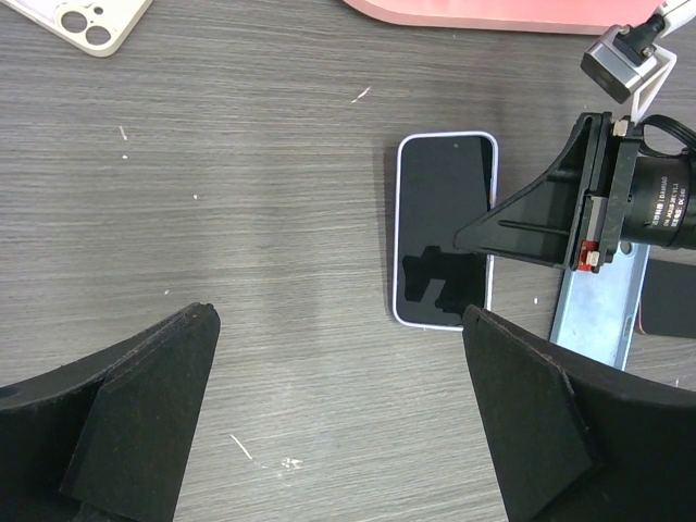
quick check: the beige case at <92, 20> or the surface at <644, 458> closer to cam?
surface at <644, 458>
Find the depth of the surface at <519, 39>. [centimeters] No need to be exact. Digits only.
41
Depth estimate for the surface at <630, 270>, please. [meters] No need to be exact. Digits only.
0.42
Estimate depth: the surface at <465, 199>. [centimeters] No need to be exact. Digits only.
36
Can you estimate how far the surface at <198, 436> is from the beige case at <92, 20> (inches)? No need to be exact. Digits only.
12
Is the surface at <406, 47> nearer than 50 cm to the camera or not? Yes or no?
yes
